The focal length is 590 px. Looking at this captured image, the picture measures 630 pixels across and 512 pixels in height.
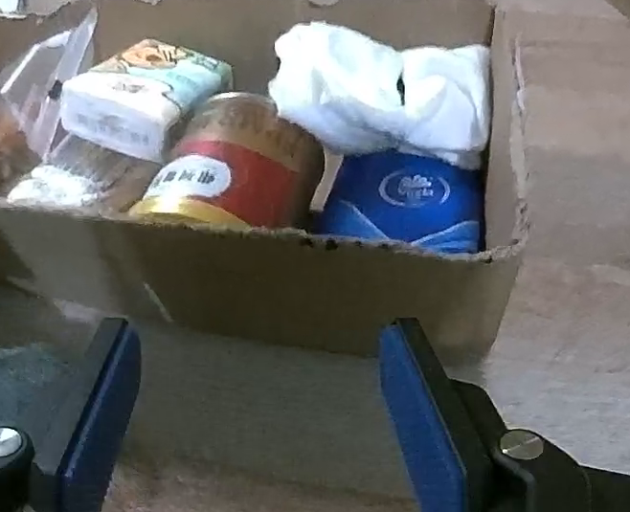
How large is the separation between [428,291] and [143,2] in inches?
6.95

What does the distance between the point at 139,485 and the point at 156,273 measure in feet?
0.236

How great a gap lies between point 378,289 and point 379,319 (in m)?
0.017

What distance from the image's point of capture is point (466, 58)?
0.212 m

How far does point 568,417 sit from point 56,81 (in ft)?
0.781

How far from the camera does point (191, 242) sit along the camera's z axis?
16.0 cm

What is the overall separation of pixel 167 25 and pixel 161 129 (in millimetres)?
71

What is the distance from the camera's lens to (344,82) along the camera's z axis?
20.5 centimetres

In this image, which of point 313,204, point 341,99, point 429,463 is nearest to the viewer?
point 429,463

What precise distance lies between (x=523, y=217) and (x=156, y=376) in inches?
5.27

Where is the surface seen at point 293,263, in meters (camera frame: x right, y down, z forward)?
(-0.006, 0.002, 0.160)

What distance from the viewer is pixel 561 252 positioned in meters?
0.219

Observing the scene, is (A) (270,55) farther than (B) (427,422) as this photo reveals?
Yes

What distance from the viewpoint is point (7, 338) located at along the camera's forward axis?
21.4cm

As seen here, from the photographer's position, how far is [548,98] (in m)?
0.272

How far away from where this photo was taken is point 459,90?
20.9 cm

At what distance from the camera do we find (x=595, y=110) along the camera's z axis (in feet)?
0.866

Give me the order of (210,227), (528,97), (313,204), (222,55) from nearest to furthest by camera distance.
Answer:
(210,227), (313,204), (222,55), (528,97)

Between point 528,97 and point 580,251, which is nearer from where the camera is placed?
point 580,251

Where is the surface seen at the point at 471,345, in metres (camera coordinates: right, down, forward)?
(0.052, 0.030, 0.190)

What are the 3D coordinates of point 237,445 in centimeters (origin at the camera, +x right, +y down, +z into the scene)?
(-2.4, 6.3, 18.7)

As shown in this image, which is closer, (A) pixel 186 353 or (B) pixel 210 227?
(B) pixel 210 227

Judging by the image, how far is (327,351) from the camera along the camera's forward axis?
0.670ft
